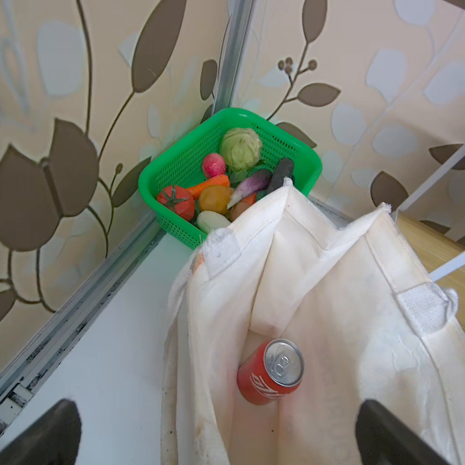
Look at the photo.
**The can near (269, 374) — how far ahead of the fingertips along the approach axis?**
0.183 meters

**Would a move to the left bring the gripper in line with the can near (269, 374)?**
No

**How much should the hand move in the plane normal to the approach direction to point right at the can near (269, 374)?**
Right by 0.063 meters, then down by 0.185 meters

